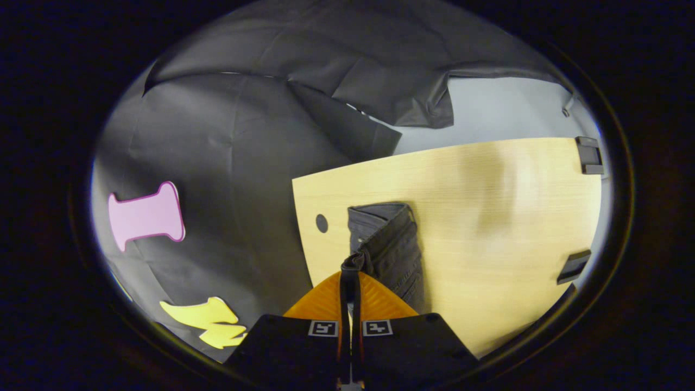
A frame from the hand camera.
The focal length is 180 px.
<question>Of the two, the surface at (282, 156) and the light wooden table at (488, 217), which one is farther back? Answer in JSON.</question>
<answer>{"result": "surface at (282, 156)"}</answer>
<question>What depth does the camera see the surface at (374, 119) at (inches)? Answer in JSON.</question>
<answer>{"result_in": 39.7}</answer>
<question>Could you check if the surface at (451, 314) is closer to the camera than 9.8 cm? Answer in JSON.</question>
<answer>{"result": false}</answer>
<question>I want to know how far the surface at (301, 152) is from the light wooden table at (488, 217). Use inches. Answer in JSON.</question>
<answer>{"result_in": 22.7}</answer>
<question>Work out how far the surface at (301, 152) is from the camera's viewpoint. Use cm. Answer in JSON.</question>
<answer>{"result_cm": 57.6}</answer>
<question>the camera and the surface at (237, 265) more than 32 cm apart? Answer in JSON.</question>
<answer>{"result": true}</answer>
